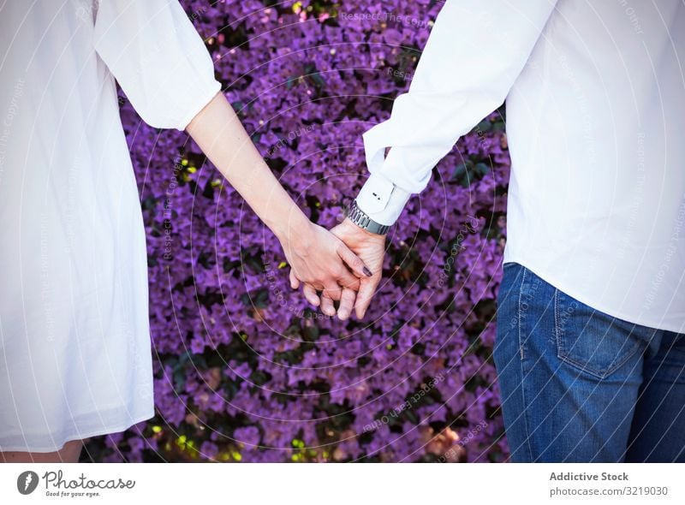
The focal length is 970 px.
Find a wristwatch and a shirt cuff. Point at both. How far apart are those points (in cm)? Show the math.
Wristwatch: pixel (365, 220), depth ≈ 142.5 cm
Shirt cuff: pixel (382, 199), depth ≈ 138.1 cm
Offset across the image ≈ 3.6 cm
Depth offset = 142.5 - 138.1 = 4.4 cm
Straight-line distance = √(offset across the image² + depth offset²) = √(3.6² + 4.4²) = 5.7 cm
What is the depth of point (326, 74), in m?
1.562
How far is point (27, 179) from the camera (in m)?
1.225
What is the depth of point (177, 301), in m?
1.633
